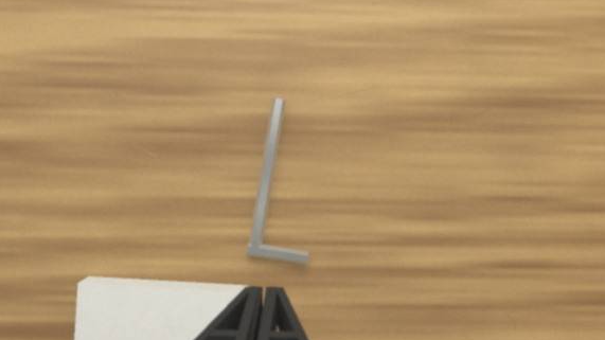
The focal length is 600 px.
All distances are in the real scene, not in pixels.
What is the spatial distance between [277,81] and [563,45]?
88 millimetres

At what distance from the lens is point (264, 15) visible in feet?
0.590

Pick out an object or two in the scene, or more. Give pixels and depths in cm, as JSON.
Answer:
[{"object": "hex key", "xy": [265, 195], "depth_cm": 17.7}]

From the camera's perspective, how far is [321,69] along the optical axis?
18.1cm

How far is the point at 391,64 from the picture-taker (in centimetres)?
18.1

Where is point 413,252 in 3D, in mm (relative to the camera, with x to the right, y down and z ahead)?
(34, 25, 183)

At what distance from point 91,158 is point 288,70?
64 mm

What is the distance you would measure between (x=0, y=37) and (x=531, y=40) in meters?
0.159

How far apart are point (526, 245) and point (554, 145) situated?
3.2 centimetres

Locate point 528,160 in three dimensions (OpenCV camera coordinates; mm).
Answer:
(69, -3, 183)

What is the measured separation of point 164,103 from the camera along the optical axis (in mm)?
179

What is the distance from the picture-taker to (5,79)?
0.178 metres

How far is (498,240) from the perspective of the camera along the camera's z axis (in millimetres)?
184

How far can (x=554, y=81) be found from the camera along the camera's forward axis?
0.183m

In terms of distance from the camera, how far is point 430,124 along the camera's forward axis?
0.598 ft
